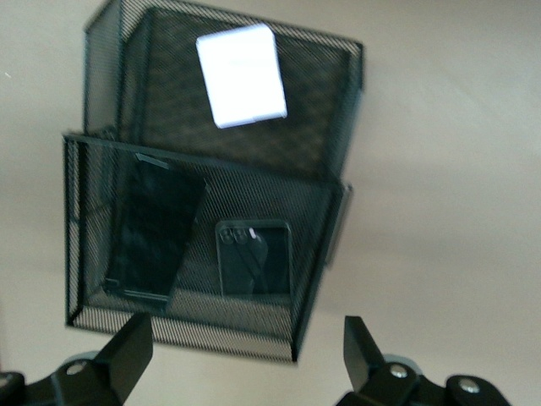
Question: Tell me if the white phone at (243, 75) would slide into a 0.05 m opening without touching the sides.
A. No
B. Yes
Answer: A.

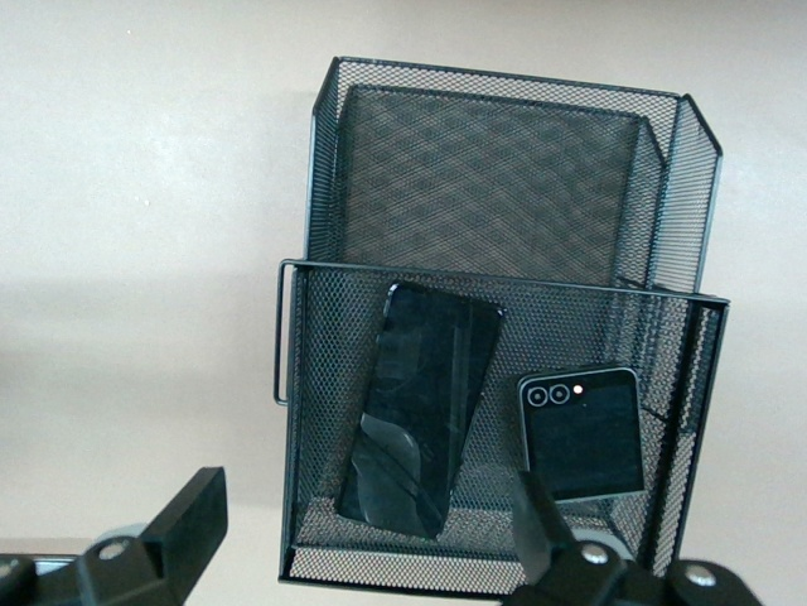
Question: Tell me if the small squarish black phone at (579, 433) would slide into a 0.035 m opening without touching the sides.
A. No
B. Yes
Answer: A.

